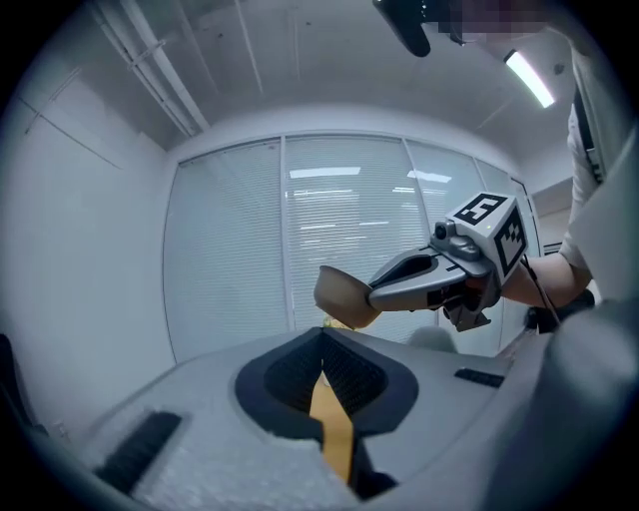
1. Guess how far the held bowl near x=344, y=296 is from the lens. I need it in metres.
I'd say 0.170 metres.
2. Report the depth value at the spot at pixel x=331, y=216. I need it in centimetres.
Looks like 99.7 centimetres.
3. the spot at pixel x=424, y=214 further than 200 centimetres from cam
no
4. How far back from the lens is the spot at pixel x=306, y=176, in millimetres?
I'd say 1025 millimetres.
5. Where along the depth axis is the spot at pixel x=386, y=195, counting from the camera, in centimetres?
Around 101.6 centimetres.
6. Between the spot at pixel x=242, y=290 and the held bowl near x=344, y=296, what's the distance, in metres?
I'd say 0.943 metres.
